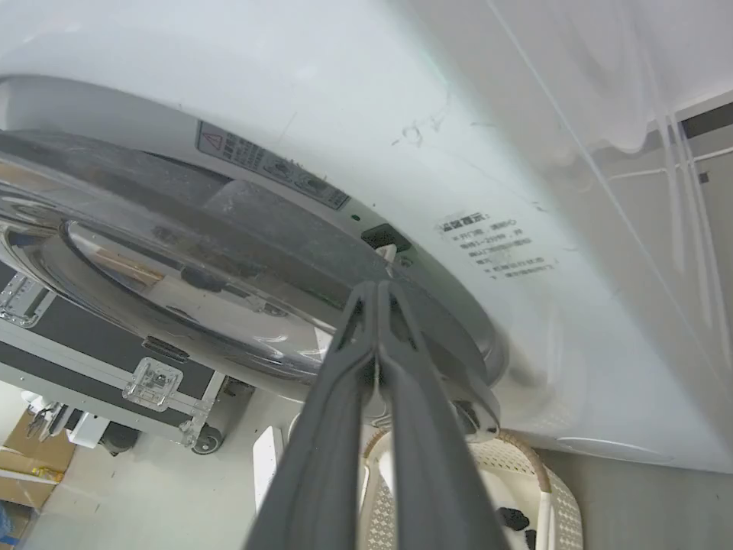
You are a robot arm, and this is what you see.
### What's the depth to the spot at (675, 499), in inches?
16.2 inches

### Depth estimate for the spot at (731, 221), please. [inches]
19.9 inches

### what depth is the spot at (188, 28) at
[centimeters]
10.2 centimeters

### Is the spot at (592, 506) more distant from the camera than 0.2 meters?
yes

